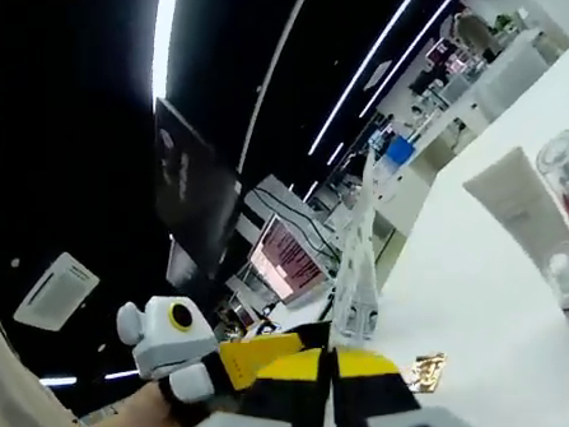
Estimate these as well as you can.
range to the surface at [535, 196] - 4.8 inches
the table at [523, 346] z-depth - 6.5 inches
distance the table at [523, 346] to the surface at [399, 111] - 231.7 inches
